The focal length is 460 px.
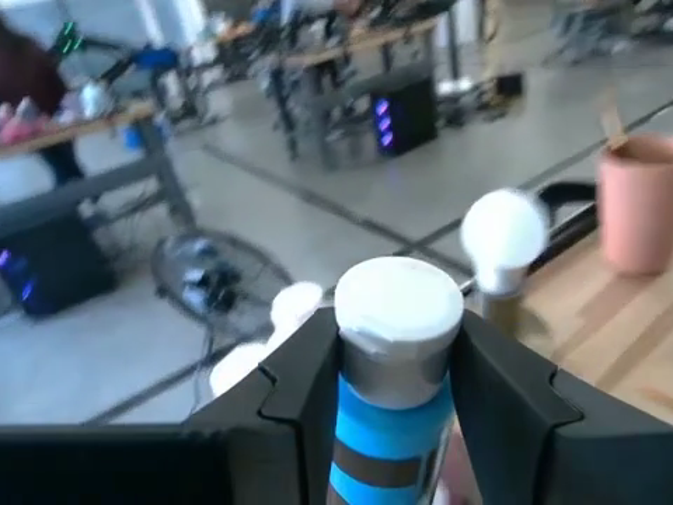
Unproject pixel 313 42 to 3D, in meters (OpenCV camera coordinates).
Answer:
(-0.176, -1.622, 3.519)

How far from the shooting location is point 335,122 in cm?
379.5

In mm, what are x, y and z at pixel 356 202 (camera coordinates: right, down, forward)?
(135, -325, 2971)

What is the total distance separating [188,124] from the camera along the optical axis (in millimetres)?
5535

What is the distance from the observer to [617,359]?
36.5 cm

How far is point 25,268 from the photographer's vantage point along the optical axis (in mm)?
2355

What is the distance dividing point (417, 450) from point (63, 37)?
12.392 feet

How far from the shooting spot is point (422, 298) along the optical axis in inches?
3.70

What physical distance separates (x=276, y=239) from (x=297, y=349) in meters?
2.691

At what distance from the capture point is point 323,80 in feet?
11.771

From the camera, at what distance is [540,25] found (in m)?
5.360

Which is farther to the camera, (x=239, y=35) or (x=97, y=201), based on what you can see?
(x=239, y=35)

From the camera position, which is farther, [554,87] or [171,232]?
[554,87]

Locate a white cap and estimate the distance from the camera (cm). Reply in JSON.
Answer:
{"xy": [393, 316], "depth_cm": 9.0}

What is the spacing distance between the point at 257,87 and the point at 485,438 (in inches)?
244.44

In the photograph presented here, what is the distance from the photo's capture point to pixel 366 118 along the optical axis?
3834 mm

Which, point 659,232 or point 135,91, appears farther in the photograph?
point 135,91

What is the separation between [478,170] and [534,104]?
1528 mm
